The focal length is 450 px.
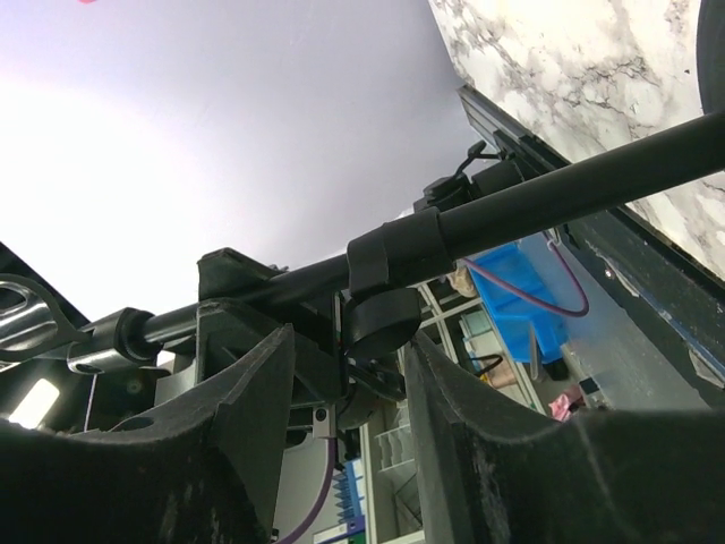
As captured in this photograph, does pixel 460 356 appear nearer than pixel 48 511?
No

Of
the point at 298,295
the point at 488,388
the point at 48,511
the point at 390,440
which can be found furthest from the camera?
the point at 390,440

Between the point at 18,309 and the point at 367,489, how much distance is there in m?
2.420

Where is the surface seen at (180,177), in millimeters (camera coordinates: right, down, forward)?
(-341, -180, 814)

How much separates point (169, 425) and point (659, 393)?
0.515m

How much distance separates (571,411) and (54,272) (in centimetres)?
205.5

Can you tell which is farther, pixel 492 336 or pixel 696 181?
pixel 492 336

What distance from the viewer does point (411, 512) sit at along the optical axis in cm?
244.1

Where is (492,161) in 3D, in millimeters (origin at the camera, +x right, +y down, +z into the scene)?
(179, -161, 628)

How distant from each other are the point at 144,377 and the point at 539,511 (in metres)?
0.269

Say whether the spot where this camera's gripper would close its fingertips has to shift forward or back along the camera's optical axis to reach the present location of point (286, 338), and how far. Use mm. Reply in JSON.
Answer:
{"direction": "back", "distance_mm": 18}

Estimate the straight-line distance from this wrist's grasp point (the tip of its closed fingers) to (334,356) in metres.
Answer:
0.064

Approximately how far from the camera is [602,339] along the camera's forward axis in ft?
1.952

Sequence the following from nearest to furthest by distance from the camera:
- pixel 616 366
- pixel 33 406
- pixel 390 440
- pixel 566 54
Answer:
pixel 566 54
pixel 616 366
pixel 33 406
pixel 390 440

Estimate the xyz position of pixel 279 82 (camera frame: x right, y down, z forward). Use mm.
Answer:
(-144, -321, 735)

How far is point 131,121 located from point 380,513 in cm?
221.8

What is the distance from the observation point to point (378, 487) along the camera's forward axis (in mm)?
2391

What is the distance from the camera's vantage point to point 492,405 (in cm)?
7.9

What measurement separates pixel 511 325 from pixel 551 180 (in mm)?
871

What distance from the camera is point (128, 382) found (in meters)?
0.256

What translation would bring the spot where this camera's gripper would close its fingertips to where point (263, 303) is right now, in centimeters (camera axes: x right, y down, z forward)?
(-3.3, -0.9, 1.7)

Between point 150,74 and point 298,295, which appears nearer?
point 298,295

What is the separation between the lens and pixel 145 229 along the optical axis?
86.8 cm

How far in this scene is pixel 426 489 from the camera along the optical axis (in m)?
0.092

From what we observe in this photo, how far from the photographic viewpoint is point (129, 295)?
95.1 centimetres

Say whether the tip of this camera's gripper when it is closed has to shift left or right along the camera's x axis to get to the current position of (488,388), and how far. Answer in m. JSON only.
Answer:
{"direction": "right", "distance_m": 0.031}

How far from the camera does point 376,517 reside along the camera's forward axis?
7.445ft
